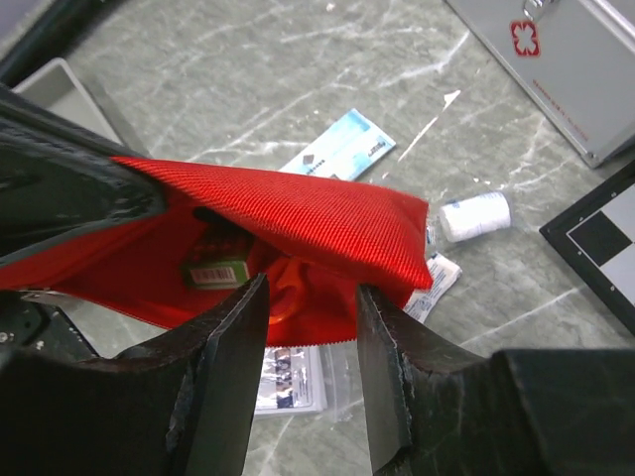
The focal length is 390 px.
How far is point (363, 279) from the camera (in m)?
0.13
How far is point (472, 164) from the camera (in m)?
0.37
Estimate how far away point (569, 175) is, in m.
0.35
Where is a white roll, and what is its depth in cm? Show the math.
Location: (468, 218)
Edge pixels: (442, 226), (508, 207)
Apparent size = sqrt((508 - 442)^2 + (226 - 207)^2) = 69 px
Real size: about 5.5 cm
Distance = focal length * real size / apparent size = 390 * 5.5 / 69 = 31.1 cm
